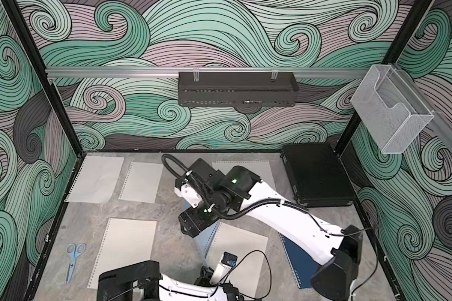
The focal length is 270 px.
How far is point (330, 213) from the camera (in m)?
1.02
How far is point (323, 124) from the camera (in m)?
1.18
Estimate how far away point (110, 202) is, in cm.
105.5
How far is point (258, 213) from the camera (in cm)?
51.6
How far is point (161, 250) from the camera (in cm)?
93.7
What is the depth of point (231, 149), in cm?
127.9
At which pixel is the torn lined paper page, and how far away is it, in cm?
(96, 180), 112.8 cm
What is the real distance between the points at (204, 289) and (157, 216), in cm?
51.3
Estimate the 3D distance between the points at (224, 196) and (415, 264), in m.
0.74
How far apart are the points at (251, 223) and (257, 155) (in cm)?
34.9
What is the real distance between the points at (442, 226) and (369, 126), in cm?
36.4
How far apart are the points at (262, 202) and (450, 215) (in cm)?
61.4
